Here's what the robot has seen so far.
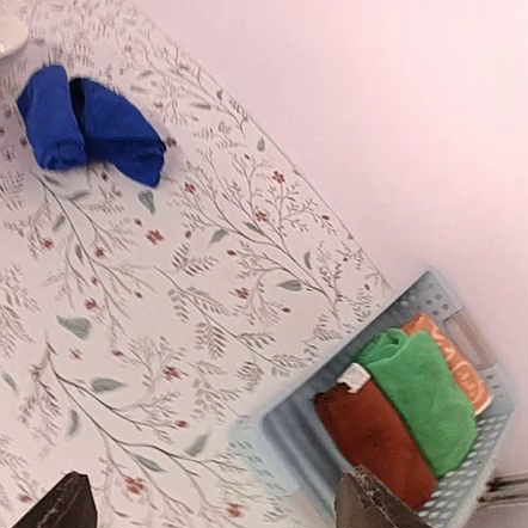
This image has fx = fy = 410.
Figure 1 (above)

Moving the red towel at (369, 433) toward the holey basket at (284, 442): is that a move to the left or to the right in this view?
left
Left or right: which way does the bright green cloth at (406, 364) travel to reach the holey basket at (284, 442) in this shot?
left
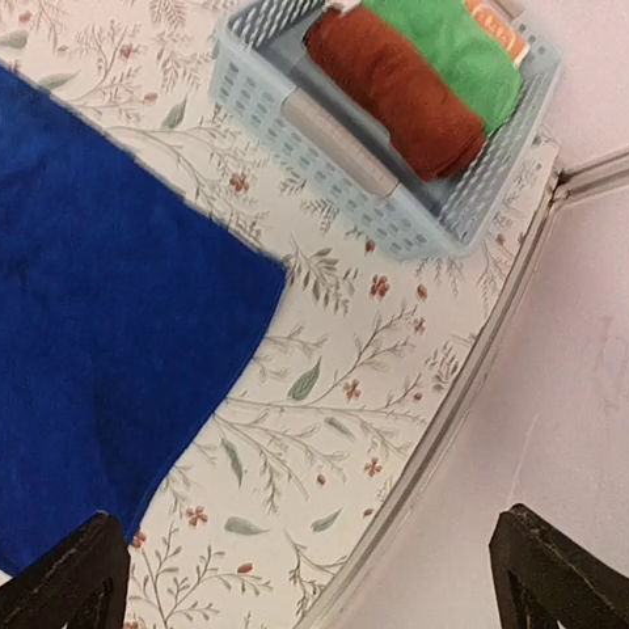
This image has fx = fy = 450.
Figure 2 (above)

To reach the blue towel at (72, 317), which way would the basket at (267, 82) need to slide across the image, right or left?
left
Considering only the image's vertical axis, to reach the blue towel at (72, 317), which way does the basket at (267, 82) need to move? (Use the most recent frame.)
down
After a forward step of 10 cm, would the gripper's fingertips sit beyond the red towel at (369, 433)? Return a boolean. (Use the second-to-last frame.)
false
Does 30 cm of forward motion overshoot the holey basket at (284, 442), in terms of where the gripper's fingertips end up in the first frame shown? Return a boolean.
true
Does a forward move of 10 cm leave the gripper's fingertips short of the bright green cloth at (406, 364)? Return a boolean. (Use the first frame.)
true
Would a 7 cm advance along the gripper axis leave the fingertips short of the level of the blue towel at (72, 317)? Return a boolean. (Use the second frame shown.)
true
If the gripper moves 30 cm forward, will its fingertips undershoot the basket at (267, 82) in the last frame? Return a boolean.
false
